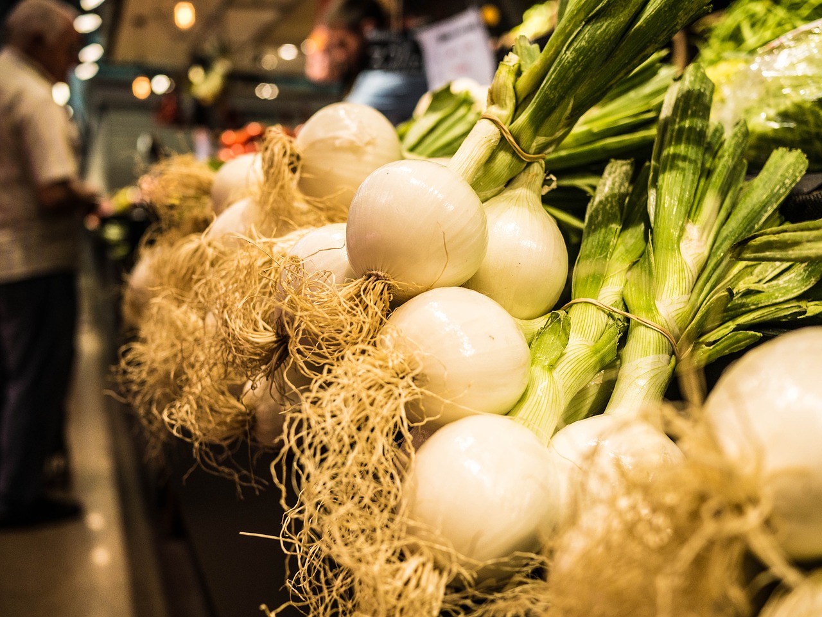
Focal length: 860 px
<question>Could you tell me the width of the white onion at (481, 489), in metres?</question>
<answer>around 0.080 metres</answer>
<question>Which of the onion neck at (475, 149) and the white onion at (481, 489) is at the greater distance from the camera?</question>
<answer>the onion neck</answer>
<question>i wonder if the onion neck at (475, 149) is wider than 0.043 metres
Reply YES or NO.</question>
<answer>NO</answer>
